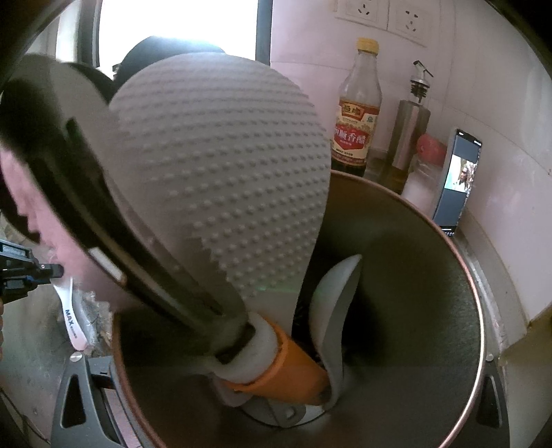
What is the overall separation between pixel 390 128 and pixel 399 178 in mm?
100

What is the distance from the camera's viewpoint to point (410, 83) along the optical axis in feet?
0.771

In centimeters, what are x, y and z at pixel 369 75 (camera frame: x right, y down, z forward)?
(12.9, -23.7, 21.3)

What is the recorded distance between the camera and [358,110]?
0.241 meters

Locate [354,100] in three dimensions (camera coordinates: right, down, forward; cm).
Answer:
(10.5, -19.7, 23.5)

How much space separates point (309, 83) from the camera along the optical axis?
279mm

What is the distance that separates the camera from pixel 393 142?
296 millimetres

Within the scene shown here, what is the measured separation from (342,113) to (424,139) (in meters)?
0.124

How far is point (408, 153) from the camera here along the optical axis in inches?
11.00

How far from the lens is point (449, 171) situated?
182 mm

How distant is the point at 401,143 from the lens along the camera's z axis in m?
0.279

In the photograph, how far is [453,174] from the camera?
0.603 ft

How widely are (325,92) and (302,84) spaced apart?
4.2 centimetres

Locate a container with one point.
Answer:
[431, 262]

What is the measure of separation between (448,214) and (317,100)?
27.3 centimetres
